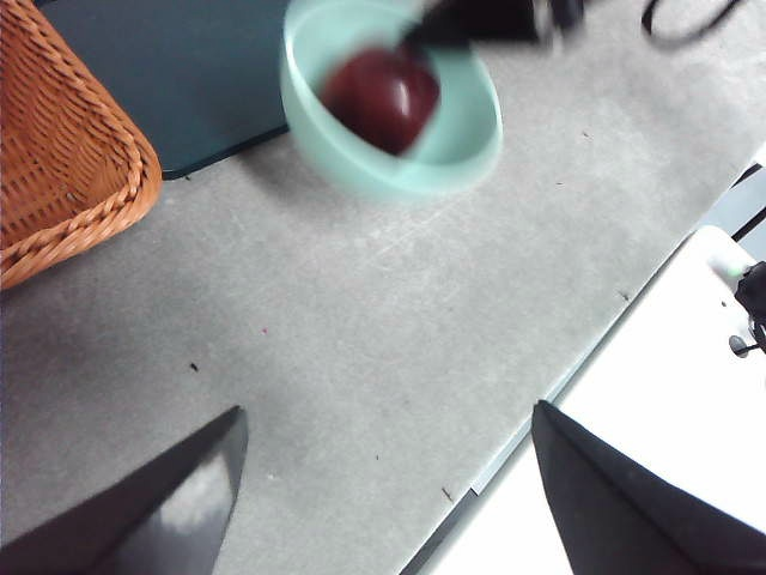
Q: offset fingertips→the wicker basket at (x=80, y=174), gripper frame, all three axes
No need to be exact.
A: Left by 0.17 m, then up by 0.03 m, then forward by 0.19 m.
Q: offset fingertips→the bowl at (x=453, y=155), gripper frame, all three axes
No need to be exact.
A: Right by 0.04 m, then up by 0.03 m, then forward by 0.24 m.
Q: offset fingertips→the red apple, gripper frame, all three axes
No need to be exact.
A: Left by 0.01 m, then up by 0.07 m, then forward by 0.22 m.
